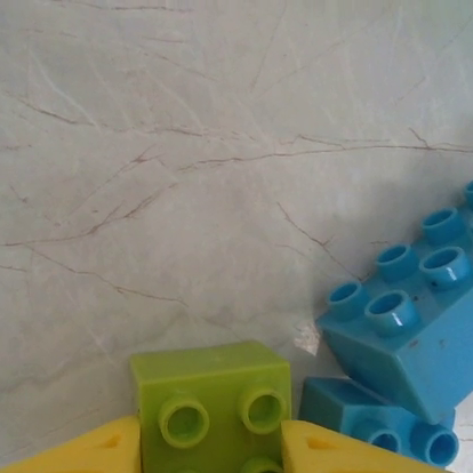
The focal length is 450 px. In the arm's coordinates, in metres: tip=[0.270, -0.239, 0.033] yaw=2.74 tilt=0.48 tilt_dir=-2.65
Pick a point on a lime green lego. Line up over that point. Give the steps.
Lime green lego: at (213, 405)
Where the gripper would land: (214, 445)
Error right in the image ≈ -0.001 m
Error up in the image ≈ 0.010 m
Image right, in the arm's axes = (cos(yaw), sin(yaw)) = (cos(2.74), sin(2.74)) = (-0.920, 0.391)
Image up, in the arm's axes = (-sin(yaw), cos(yaw)) = (-0.391, -0.920)
Move = error right × image right + error up × image up = -0.001 × (-0.920, 0.391) + 0.010 × (-0.391, -0.920) = (-0.003, -0.010) m
Goal = tip + move = (0.270, -0.239) + (-0.003, -0.010) = (0.267, -0.249) m
Distance to move = √((-0.003)² + (-0.010)²) = 0.010 m
Lined up already (within 0.02 m)? 0.010 < 0.02, so yes
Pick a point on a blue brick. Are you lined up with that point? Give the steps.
Blue brick: at (451, 302)
Where the gripper would land: (214, 445)
Error right in the image ≈ 0.044 m
Error up in the image ≈ 0.030 m
Image right, in the arm's axes = (cos(yaw), sin(yaw)) = (cos(2.74), sin(2.74)) = (-0.920, 0.391)
Image up, in the arm's axes = (-sin(yaw), cos(yaw)) = (-0.391, -0.920)
Move = error right × image right + error up × image up = 0.044 × (-0.920, 0.391) + 0.030 × (-0.391, -0.920) = (-0.052, -0.010) m
Goal = tip + move = (0.270, -0.239) + (-0.052, -0.010) = (0.218, -0.249) m
Distance to move = √((-0.052)² + (-0.010)²) = 0.053 m
Lined up (within 0.02 m)? 0.053 ≥ 0.02, so no
